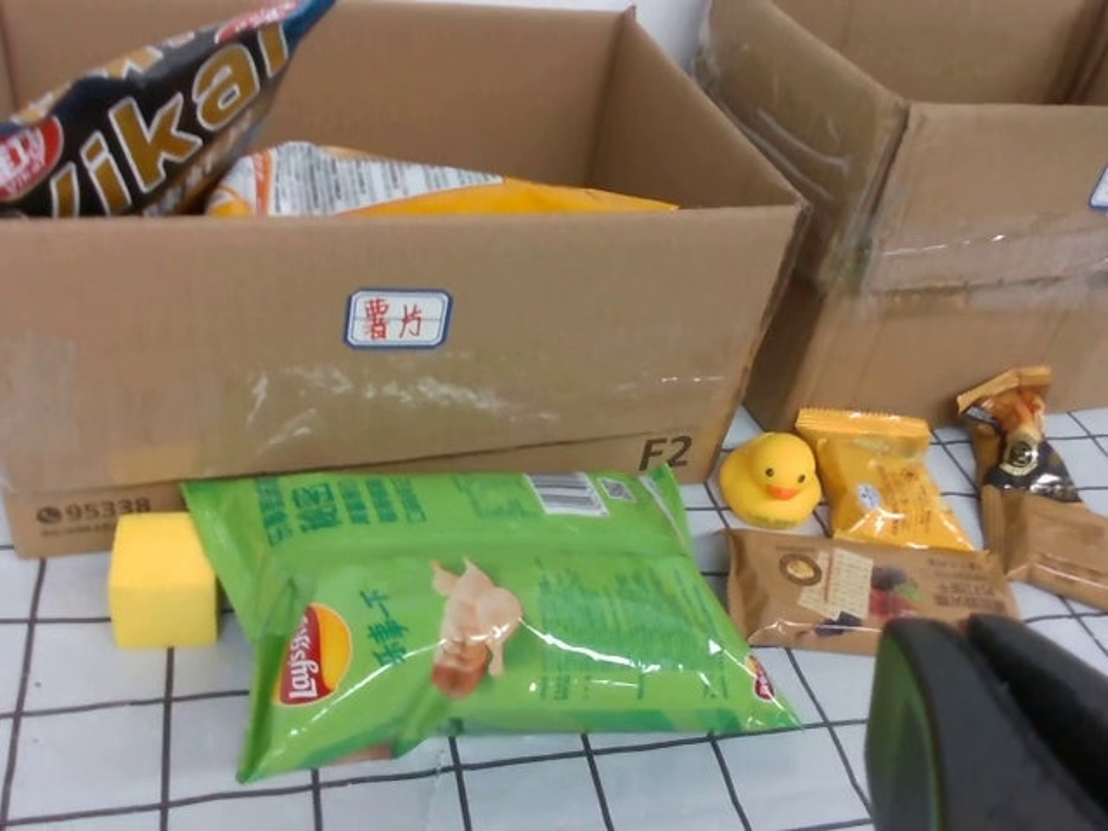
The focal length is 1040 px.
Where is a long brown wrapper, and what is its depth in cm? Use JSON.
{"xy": [802, 592], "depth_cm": 44.6}
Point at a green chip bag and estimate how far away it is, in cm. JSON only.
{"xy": [412, 606], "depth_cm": 34.5}
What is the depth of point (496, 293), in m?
0.388
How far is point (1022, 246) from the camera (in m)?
0.489
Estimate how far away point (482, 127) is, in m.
0.573
